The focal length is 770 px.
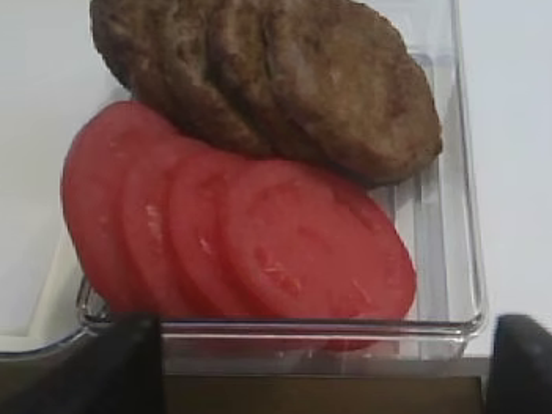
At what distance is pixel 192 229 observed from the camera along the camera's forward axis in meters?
0.27

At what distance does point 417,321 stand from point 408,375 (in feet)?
0.14

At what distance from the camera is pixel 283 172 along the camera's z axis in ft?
0.96

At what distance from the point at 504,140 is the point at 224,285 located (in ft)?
0.51

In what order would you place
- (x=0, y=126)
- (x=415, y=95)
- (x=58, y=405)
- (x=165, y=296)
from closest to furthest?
(x=58, y=405) → (x=165, y=296) → (x=415, y=95) → (x=0, y=126)

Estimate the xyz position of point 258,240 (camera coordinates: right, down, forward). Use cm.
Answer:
(-0.6, 1.2, 27.3)

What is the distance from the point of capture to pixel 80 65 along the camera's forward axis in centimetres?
39.5

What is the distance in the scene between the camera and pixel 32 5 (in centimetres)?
42.3

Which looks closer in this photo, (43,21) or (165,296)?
(165,296)

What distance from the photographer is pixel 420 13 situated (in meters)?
0.38

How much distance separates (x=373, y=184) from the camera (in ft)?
1.03

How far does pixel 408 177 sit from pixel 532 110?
0.08 meters

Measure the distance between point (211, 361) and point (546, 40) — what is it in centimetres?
23.2

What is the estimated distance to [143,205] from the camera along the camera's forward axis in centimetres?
27.3

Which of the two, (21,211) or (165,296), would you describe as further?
(21,211)

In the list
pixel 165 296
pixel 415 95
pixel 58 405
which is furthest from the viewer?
pixel 415 95

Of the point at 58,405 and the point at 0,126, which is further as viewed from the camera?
the point at 0,126

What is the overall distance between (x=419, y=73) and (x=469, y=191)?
0.06m

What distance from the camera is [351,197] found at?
301mm

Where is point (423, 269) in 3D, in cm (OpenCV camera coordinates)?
(6.0, 2.5, 30.6)

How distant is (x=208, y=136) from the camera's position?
1.002 ft

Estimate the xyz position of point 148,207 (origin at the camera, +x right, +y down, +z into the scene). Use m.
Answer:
(-0.045, 0.000, 0.273)

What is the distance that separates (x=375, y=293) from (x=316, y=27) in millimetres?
107
